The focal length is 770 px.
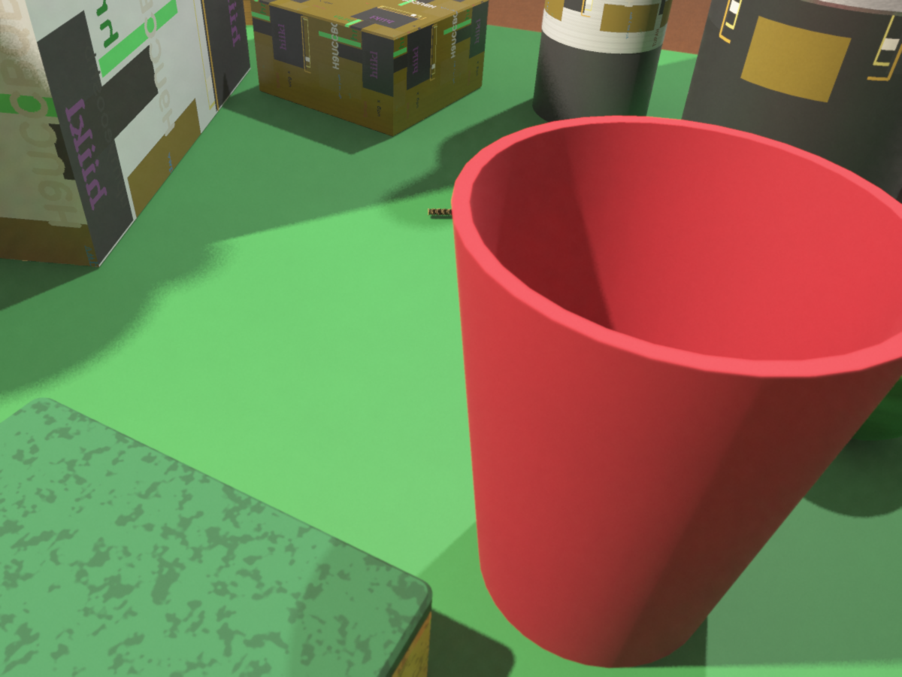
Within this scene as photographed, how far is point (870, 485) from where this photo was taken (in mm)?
214

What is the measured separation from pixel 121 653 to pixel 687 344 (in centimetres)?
13.2

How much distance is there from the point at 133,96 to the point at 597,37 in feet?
0.670

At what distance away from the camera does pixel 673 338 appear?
18.2cm

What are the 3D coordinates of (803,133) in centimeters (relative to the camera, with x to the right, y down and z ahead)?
(10.2, -5.9, 22.3)

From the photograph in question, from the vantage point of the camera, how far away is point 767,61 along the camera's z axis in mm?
219

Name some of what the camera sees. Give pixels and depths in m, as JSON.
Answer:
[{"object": "cup", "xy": [636, 429], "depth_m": 0.110}]

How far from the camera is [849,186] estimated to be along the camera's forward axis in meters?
0.143

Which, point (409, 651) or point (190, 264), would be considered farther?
point (190, 264)

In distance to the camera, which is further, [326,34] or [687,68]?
[687,68]

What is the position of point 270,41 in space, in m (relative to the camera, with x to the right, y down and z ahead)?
(-0.089, -0.146, 0.380)

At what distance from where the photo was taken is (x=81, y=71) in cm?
25.0

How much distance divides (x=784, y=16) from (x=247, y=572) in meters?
0.196

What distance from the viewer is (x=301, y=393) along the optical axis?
230 mm

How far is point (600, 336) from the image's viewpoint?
103mm

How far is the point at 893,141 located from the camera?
224 millimetres

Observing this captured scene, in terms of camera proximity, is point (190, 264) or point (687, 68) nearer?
point (190, 264)

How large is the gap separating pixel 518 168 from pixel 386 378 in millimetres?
103
